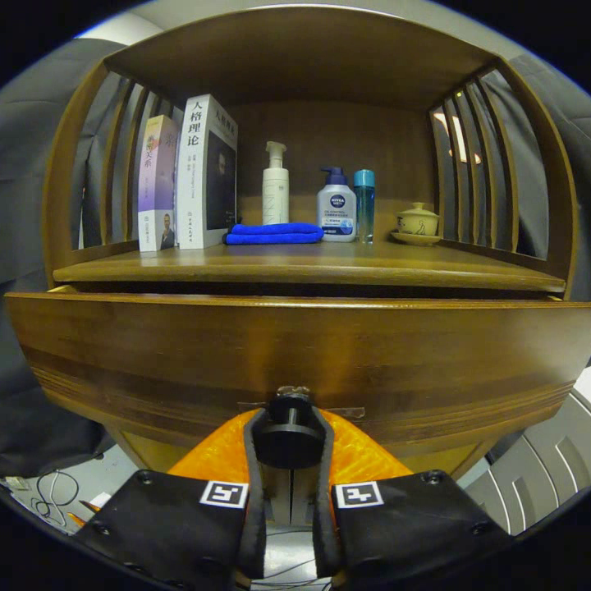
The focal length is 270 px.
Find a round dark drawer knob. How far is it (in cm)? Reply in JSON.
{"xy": [288, 433], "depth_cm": 10.9}
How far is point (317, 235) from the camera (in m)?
0.360
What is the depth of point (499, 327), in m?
0.125
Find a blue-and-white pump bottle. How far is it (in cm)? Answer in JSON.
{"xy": [336, 207], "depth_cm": 37.5}
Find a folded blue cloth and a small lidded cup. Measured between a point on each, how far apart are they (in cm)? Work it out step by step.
Folded blue cloth: pixel (273, 234), depth ≈ 35.8 cm
Small lidded cup: pixel (418, 222), depth ≈ 37.4 cm
Offset in the image plane ≈ 22.7 cm
Depth offset = 37.4 − 35.8 = 1.6 cm
Distance = √(offset in the image plane² + depth offset²) = √(22.7² + 1.6²) = 22.8 cm
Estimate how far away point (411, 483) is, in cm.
6.2
